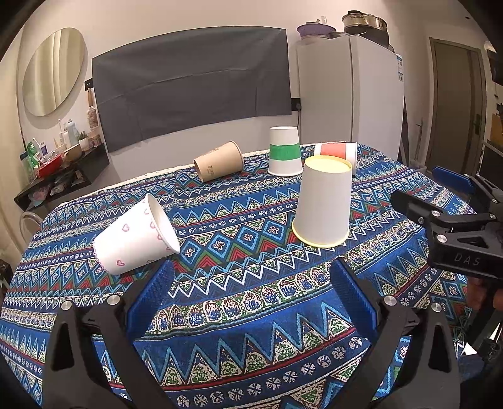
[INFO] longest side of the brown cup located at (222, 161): 9 cm
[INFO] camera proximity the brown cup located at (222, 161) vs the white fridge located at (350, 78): the brown cup
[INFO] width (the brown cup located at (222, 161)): 6 cm
